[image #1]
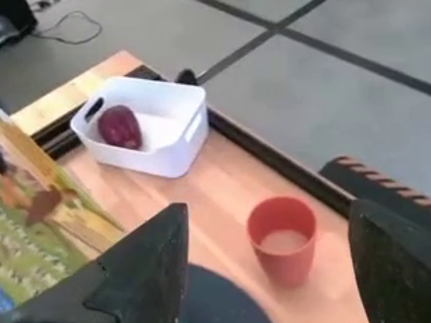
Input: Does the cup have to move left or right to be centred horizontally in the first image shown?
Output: left
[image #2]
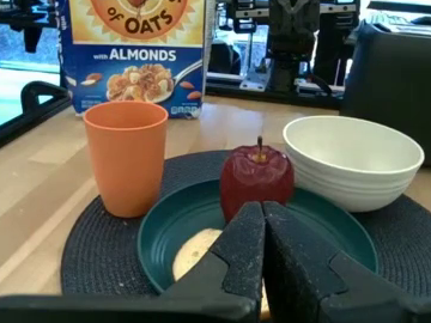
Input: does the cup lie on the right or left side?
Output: left
